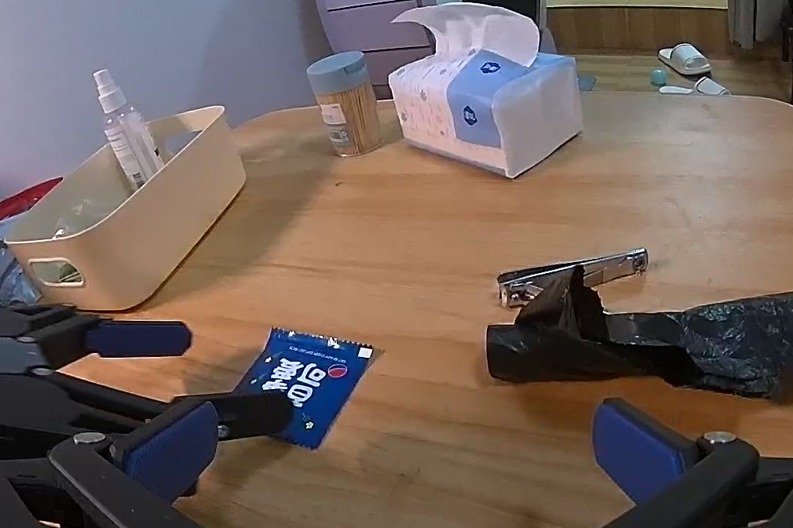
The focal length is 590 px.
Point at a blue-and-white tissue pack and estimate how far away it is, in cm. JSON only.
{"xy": [490, 100], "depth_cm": 33.9}
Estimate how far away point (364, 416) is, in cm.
24.3
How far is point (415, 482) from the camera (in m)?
0.209
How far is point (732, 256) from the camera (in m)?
0.261
